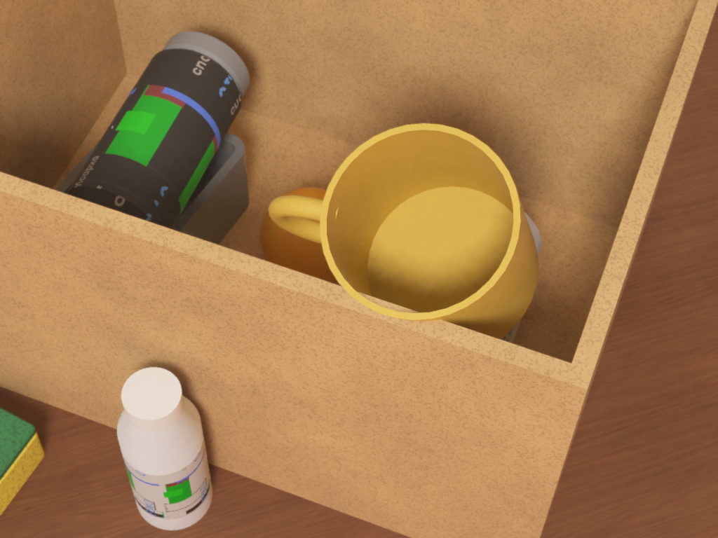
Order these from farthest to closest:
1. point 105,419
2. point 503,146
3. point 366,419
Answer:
point 503,146, point 105,419, point 366,419

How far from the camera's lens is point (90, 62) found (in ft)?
2.965

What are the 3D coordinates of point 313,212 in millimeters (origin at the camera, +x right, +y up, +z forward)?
(-21, 26, 635)

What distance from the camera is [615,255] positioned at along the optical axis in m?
0.625

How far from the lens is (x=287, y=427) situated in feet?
2.386

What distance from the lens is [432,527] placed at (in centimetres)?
76.0

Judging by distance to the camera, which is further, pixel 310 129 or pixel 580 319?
pixel 310 129

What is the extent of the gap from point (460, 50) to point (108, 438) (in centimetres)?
31.0

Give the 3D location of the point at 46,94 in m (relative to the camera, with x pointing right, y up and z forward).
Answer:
(-0.193, 0.108, 0.857)

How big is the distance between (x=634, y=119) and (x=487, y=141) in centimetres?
10.4

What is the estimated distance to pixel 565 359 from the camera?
0.845 meters

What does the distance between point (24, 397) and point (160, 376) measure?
164 millimetres

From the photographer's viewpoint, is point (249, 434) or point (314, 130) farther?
point (314, 130)

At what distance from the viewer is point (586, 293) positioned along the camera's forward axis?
0.871 metres

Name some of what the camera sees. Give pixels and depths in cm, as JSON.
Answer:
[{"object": "jar", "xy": [166, 130], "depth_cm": 79.1}]

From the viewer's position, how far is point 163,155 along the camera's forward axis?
30.86 inches

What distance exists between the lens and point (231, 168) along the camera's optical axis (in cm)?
85.1

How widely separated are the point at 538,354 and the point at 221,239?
34.1cm
